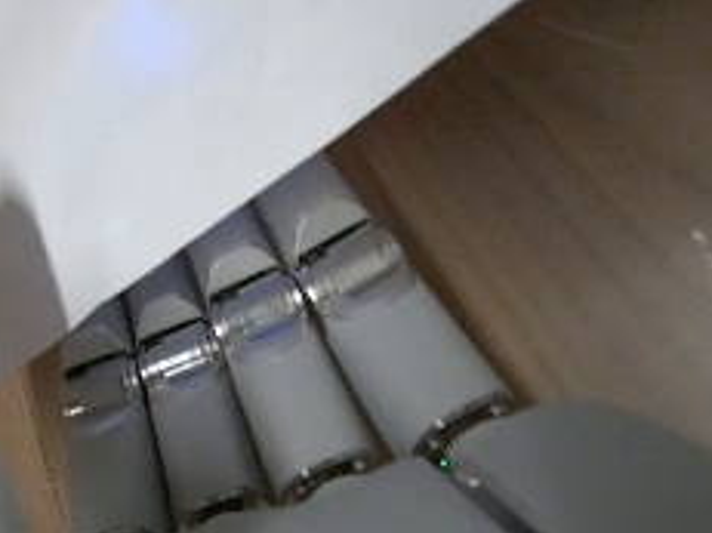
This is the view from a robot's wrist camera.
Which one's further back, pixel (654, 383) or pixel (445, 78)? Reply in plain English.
It would be pixel (445, 78).
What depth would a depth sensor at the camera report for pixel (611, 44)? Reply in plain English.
Approximately 18.7cm.
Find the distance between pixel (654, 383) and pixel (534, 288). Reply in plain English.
Roughly 3.0cm.
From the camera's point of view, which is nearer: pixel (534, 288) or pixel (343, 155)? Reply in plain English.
That's pixel (534, 288).
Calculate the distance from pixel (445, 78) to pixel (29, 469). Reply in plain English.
Looks like 18.2cm.
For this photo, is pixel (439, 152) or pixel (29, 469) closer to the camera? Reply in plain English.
That would be pixel (439, 152).
